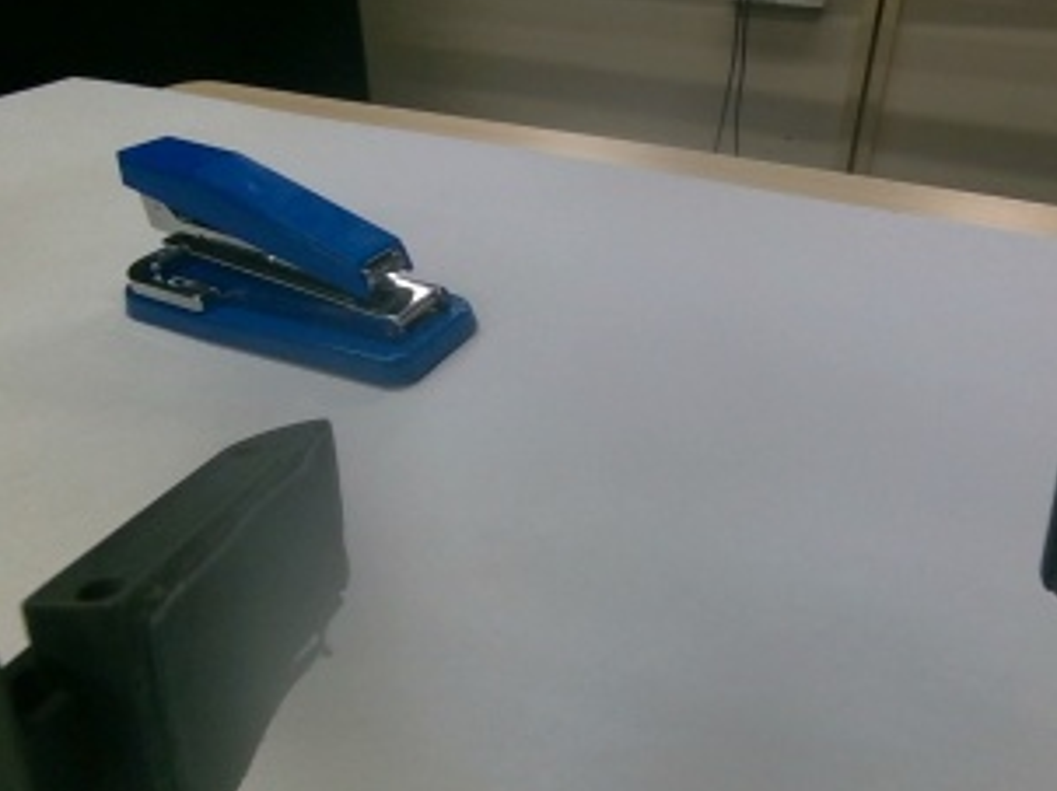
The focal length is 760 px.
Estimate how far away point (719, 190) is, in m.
0.39
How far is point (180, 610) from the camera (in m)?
0.06
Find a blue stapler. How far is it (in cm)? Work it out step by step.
Location: (274, 278)
Opposite edges: (267, 355), (310, 189)
Apparent span = √((310 - 267)² + (355 - 189)²) = 171 px
Real span ≈ 5.9 cm
Distance = focal length × real span / apparent span = 760 × 5.9 / 171 = 26.2 cm
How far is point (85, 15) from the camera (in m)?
0.88
